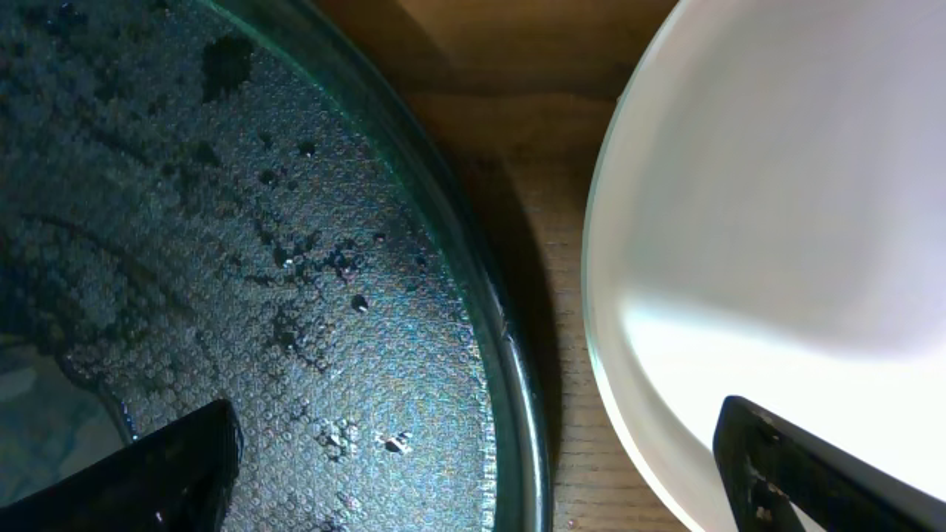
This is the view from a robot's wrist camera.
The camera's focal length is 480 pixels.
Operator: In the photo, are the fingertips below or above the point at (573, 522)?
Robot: Above
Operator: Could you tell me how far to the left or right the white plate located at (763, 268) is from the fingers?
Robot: Right by 8.1 cm
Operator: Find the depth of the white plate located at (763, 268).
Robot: 13.1 cm
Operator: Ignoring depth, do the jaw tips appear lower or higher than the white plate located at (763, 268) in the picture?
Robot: Lower
